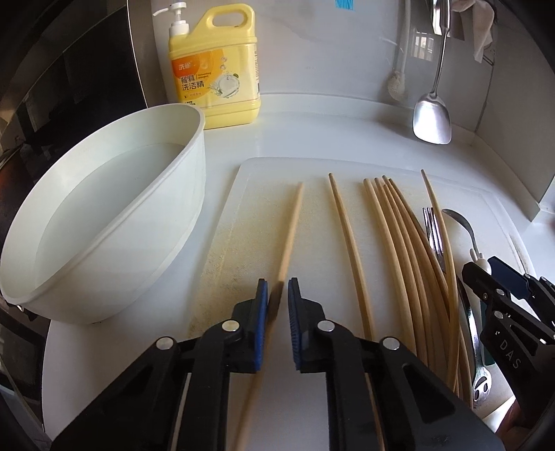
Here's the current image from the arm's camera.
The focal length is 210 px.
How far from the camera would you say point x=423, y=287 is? ~0.117 m
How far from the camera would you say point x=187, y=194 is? ~0.136 m
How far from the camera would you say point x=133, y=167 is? ~0.215 m
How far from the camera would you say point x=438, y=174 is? ~0.230 m
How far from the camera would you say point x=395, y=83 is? ~0.281 m
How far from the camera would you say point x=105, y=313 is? ~0.106 m
